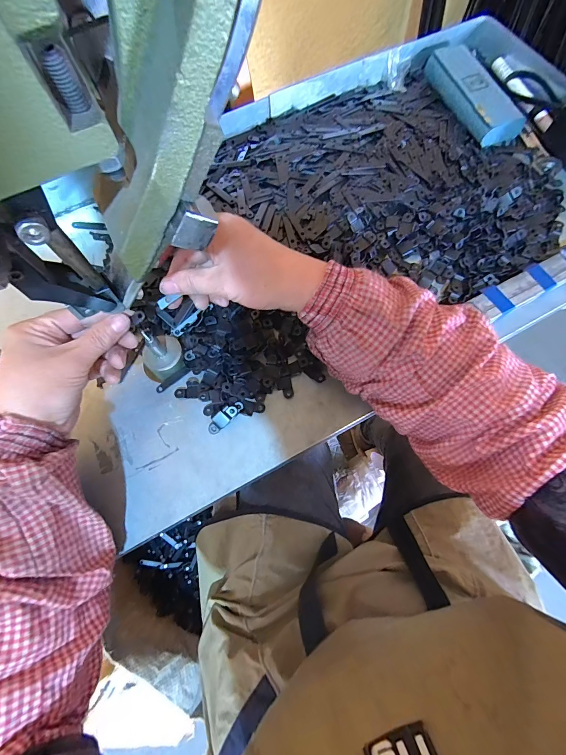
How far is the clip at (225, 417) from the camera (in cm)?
32.3
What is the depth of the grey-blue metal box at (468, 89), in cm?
44.2
